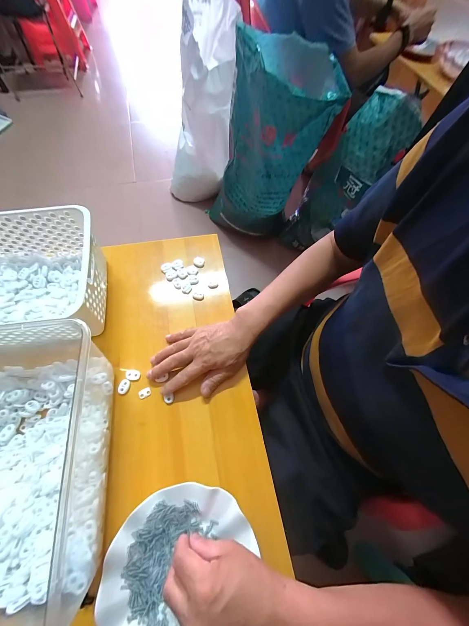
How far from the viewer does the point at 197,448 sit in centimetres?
34.6

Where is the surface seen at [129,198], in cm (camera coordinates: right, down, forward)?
(-59.4, -64.5, 133.4)

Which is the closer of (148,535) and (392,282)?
(392,282)

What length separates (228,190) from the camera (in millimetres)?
954

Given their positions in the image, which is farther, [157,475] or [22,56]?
[22,56]

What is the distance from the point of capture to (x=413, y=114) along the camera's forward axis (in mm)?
647

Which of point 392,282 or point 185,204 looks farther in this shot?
point 185,204

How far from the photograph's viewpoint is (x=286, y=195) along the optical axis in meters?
0.878

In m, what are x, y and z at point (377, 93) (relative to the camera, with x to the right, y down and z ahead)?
(0.404, -0.619, 0.664)

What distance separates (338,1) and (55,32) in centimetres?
195.5

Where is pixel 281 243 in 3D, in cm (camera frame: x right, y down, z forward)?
(22.3, -32.9, 112.3)

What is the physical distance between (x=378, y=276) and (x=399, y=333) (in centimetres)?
7.1

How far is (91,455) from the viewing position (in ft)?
0.988

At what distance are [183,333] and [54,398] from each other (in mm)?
208

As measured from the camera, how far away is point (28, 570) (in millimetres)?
266

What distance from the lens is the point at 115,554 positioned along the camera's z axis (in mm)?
281

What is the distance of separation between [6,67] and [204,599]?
2.808 m

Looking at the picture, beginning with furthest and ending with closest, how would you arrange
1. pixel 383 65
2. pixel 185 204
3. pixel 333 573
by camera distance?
pixel 185 204
pixel 383 65
pixel 333 573

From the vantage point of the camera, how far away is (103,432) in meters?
0.319

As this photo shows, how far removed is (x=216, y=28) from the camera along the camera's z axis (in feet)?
2.513

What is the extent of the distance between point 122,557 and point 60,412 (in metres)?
0.202

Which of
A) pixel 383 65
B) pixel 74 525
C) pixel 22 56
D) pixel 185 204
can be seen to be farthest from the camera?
pixel 22 56

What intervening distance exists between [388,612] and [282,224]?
121.5 centimetres
